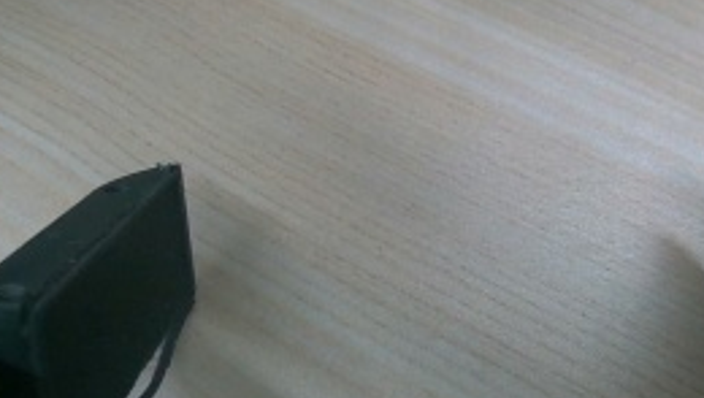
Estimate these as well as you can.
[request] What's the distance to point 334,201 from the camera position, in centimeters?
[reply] 10.7 centimeters
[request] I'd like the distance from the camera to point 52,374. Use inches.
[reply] 2.3 inches
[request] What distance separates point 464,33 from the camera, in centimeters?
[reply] 12.0 centimeters
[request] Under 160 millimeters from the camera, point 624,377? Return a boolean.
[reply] true
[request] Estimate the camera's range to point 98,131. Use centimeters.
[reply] 11.7 centimeters
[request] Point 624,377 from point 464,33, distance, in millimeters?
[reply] 72 millimeters
